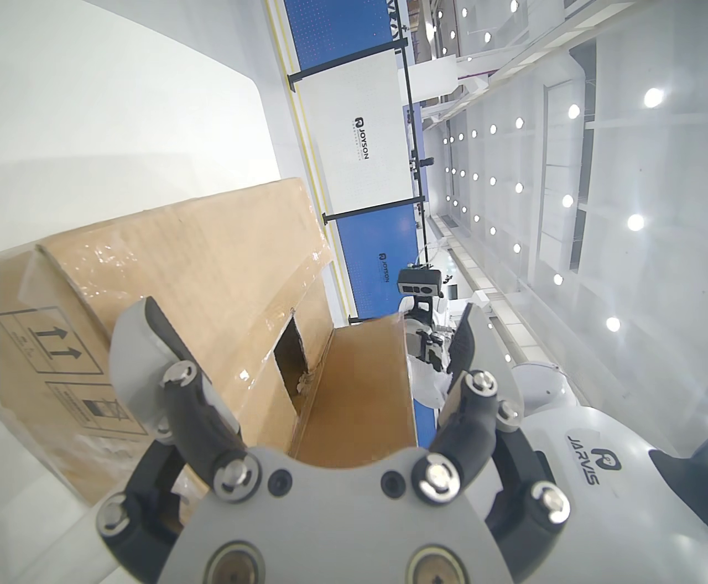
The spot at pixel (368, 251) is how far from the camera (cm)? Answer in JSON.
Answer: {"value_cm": 319.7}
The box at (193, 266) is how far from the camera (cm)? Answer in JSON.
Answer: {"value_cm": 14.5}
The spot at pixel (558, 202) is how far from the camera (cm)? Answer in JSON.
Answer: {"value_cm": 479.7}
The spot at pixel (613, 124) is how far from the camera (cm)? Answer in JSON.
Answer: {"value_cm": 358.3}
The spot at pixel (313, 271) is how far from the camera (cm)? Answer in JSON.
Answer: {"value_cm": 30.8}
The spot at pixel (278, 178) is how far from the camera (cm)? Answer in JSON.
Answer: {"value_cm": 66.4}
